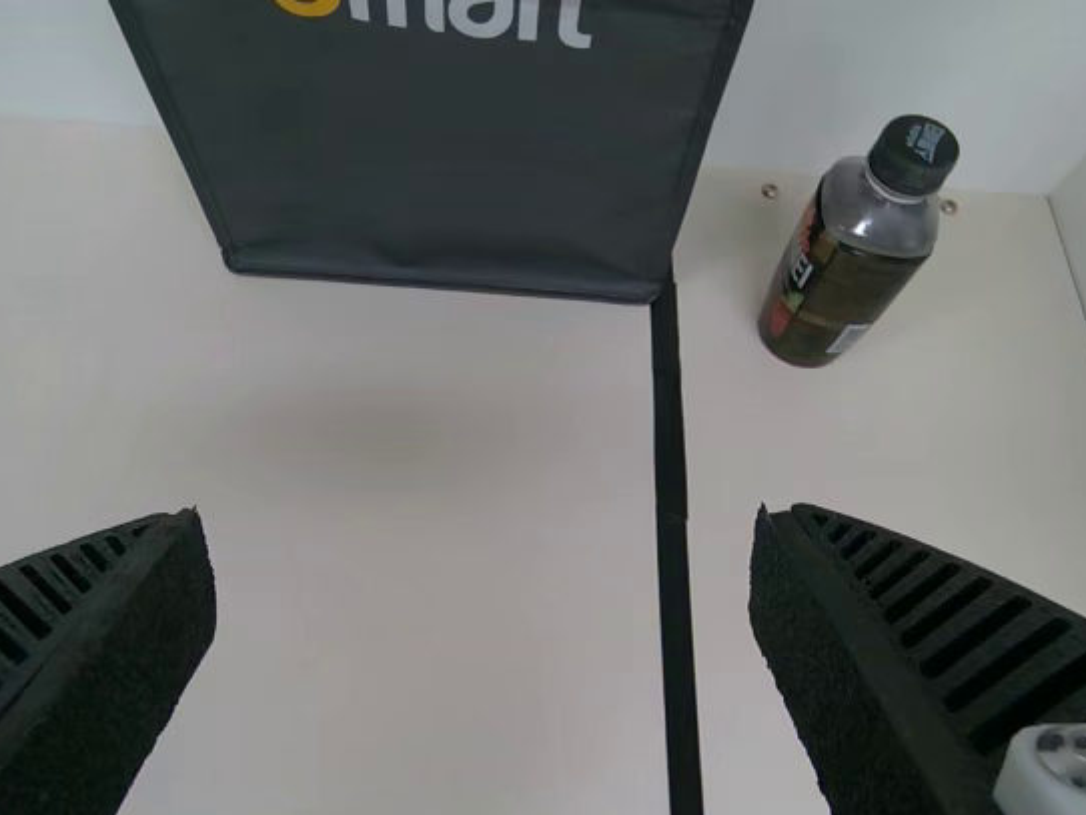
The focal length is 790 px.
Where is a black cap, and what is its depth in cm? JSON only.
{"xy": [912, 159], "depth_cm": 39.4}
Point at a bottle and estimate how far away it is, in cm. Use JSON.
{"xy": [868, 225], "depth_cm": 42.3}
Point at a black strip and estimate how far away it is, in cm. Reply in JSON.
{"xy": [668, 401], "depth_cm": 50.9}
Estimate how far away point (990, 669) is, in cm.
7.7
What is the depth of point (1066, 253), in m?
0.59
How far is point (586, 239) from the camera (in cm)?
49.8
